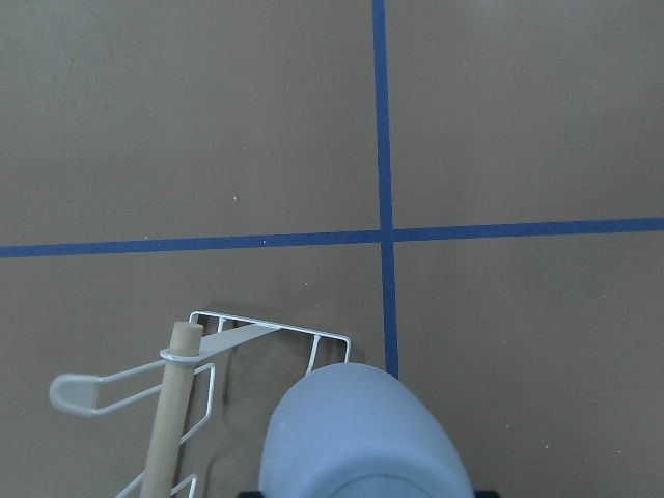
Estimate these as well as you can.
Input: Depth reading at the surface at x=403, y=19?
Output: 39.4 centimeters
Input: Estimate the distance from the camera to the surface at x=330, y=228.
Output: 39.2 centimeters
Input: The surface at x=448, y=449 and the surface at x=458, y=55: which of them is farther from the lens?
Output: the surface at x=458, y=55
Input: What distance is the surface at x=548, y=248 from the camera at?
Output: 36.8 centimeters
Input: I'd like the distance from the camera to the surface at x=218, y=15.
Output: 41.7 centimeters
